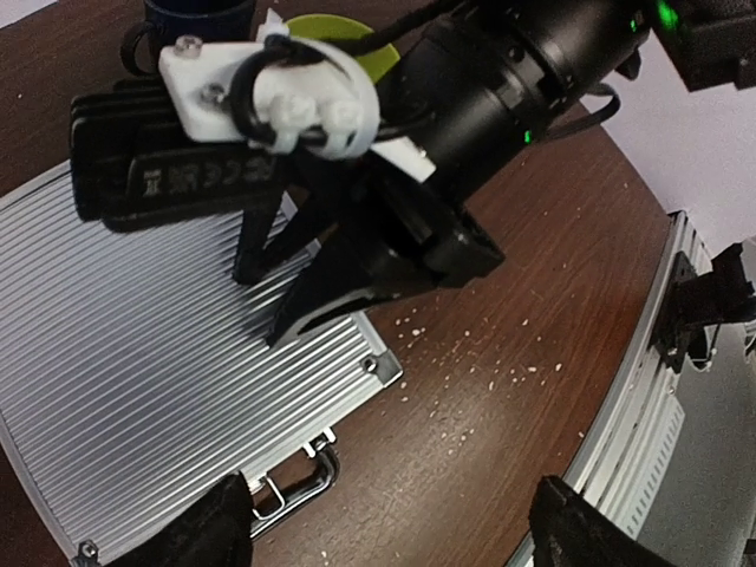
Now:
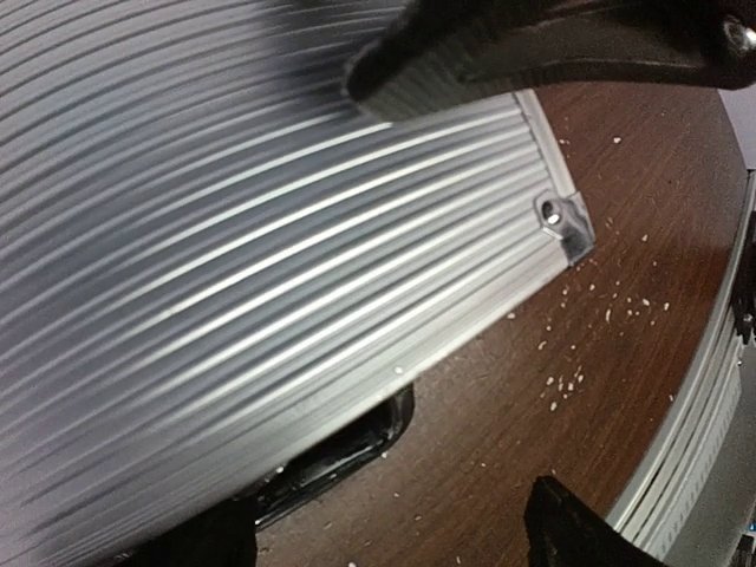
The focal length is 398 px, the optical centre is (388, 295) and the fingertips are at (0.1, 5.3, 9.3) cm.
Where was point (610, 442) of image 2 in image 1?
[514, 473]
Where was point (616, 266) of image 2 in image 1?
[495, 350]
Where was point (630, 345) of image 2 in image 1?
[519, 403]
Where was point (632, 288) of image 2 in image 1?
[515, 362]
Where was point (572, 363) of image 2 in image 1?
[460, 424]
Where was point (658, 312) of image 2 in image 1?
[548, 373]
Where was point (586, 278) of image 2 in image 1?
[465, 365]
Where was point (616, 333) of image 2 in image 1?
[502, 397]
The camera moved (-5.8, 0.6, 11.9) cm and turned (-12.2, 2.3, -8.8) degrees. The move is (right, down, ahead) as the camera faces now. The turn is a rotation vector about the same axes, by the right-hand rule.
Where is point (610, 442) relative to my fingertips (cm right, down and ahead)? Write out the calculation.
Same point in image 1: (514, 473)
Lens distortion: too large to triangulate
Depth by eye ≈ 19.7 cm
Right of the camera ≈ 12.9 cm
Down from the camera ≈ 8.6 cm
From the fingertips = (right, down, depth) − fingertips = (12.9, 8.6, 19.7) − (0.1, 5.3, 9.3) = (12.8, 3.3, 10.4) cm
Is that point where the fingertips would close? no
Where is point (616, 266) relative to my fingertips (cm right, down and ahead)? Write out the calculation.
Same point in image 1: (495, 350)
Lens distortion: too large to triangulate
Depth by eye ≈ 20.0 cm
Right of the camera ≈ 12.9 cm
Down from the camera ≈ -1.7 cm
From the fingertips = (right, down, depth) − fingertips = (12.9, -1.7, 20.0) − (0.1, 5.3, 9.3) = (12.8, -7.0, 10.7) cm
Is that point where the fingertips would close? no
